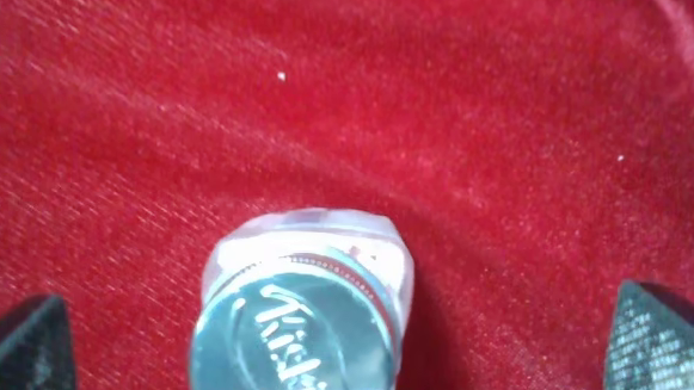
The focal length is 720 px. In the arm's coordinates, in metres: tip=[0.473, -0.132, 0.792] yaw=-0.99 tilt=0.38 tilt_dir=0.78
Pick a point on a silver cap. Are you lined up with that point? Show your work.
Silver cap: pixel (294, 353)
Where the gripper would land: (336, 344)
Gap right in the picture ≈ -0.006 m
Gap up in the picture ≈ 0.002 m
Picture right, in the arm's axes = (cos(yaw), sin(yaw)) = (cos(-0.99), sin(-0.99)) = (0.549, -0.836)
Picture up, in the arm's axes = (-sin(yaw), cos(yaw)) = (0.836, 0.549)
Move = gap right × picture right + gap up × picture up = -0.006 × (0.549, -0.836) + 0.002 × (0.836, 0.549) = (-0.002, 0.006) m
Goal = tip + move = (0.473, -0.132) + (-0.002, 0.006) = (0.471, -0.126) m
Length of the move = √((-0.002)² + 0.006²) = 0.006 m
Lined up (within 0.02 m)? 0.006 < 0.02, so yes
